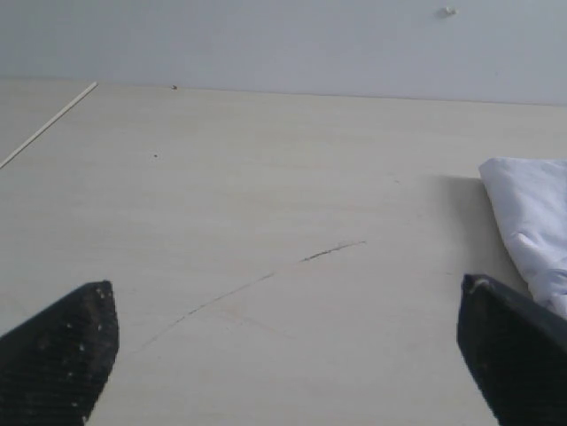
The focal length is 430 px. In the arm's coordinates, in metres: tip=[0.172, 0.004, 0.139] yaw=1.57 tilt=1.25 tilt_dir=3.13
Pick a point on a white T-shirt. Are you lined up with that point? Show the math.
White T-shirt: at (536, 223)
Where the gripper would land if lowered vertically: below the picture
Gap right in the picture ~ 0.222 m
Gap up in the picture ~ 0.205 m
Picture right, in the arm's axes = (cos(yaw), sin(yaw)) = (cos(1.57), sin(1.57)) = (0.001, 1.000)
Picture up, in the arm's axes = (-sin(yaw), cos(yaw)) = (-1.000, 0.001)
Move = gap right * picture right + gap up * picture up = 0.222 * (0.001, 1.000) + 0.205 * (-1.000, 0.001) = (-0.205, 0.222) m
Target = tip + move = (0.172, 0.004) + (-0.205, 0.222) = (-0.033, 0.226) m
Distance to move = sqrt((-0.205)**2 + 0.222**2) = 0.302 m
Lined up (within 0.02 m)? 0.302 >= 0.02, so no
